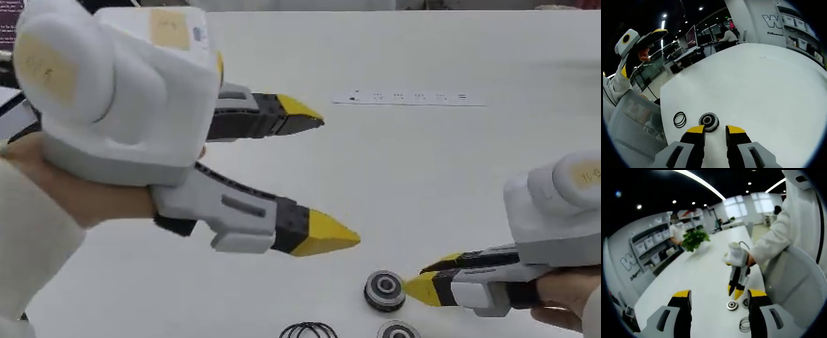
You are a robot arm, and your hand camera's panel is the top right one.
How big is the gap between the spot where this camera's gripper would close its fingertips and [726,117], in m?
0.04

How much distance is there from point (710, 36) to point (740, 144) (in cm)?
311.0

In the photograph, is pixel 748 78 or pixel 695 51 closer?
pixel 748 78

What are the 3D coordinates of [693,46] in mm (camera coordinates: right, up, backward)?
(-235, 435, -645)

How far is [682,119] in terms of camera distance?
0.18 metres

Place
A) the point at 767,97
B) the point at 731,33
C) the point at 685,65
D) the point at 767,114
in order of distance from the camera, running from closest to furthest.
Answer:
1. the point at 767,114
2. the point at 767,97
3. the point at 731,33
4. the point at 685,65

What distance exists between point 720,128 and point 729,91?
0.12m

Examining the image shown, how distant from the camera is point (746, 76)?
25.1 centimetres

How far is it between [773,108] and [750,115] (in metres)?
0.06

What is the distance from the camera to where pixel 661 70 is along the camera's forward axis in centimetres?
393.0

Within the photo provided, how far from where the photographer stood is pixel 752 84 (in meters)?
0.21

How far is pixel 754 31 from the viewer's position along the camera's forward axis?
4.714 ft

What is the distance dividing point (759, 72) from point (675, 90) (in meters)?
0.38

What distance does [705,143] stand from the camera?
118 mm

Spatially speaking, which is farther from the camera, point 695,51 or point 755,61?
point 695,51

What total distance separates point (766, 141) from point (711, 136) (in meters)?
0.11

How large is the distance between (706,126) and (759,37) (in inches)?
50.58

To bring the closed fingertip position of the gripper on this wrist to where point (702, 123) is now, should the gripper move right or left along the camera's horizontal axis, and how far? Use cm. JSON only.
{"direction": "left", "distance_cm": 3.1}

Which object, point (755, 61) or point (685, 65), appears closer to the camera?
point (755, 61)

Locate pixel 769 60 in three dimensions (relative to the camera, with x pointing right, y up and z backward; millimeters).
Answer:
(293, 157, -304)

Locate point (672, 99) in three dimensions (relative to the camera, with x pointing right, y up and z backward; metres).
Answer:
(-0.186, -0.045, -0.273)

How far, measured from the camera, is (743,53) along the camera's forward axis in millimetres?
475

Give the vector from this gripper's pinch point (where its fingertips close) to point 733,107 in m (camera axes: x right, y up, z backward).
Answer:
(0.037, 0.018, -0.045)

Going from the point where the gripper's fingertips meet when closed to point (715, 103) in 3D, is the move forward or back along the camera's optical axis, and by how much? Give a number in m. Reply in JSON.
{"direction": "forward", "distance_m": 0.071}

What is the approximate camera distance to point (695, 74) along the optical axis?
0.40 metres

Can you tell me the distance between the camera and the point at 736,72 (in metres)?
0.29

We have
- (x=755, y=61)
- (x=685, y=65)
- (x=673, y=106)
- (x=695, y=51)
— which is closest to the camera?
(x=673, y=106)
